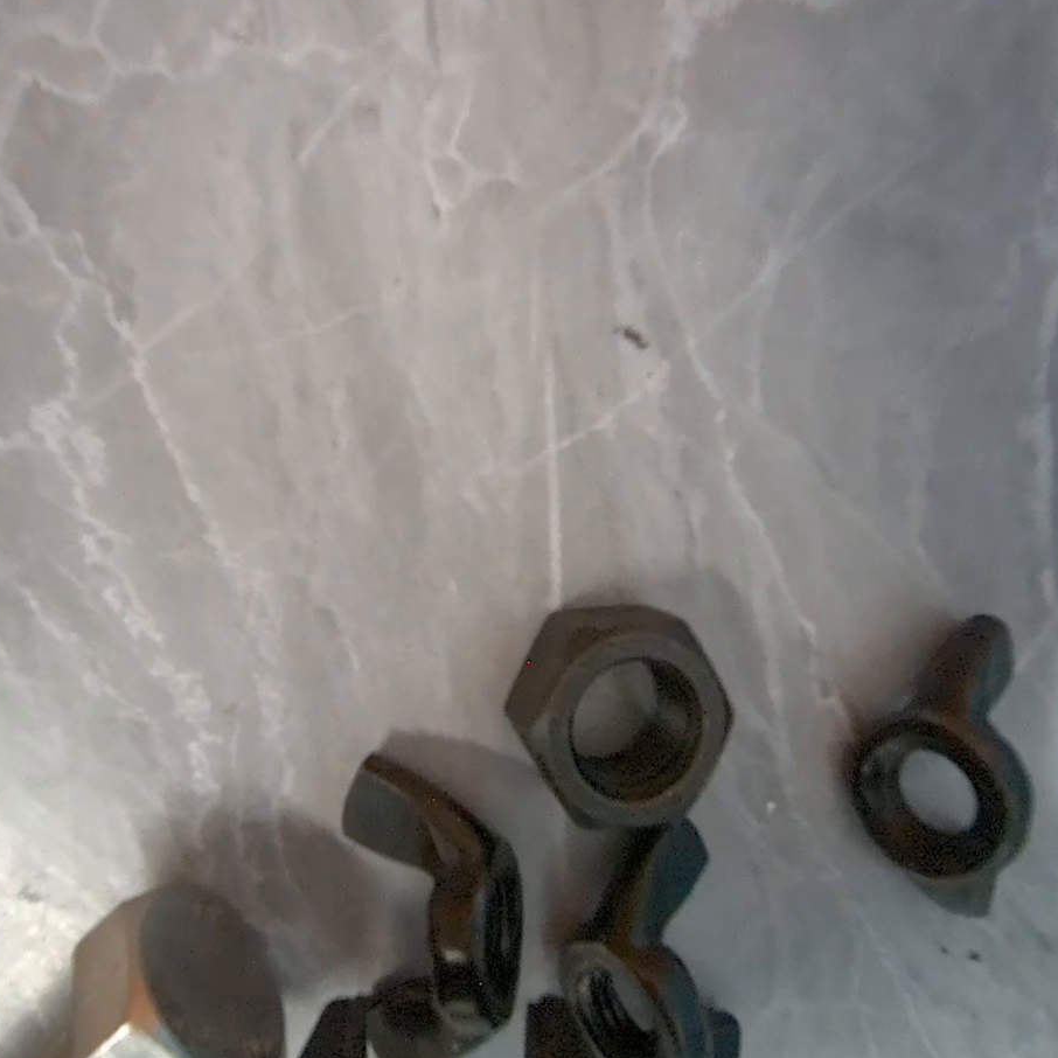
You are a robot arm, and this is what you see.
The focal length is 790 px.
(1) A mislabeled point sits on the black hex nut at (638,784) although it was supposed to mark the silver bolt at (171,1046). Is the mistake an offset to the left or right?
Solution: Right
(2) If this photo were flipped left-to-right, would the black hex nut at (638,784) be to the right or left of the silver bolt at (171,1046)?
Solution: Left
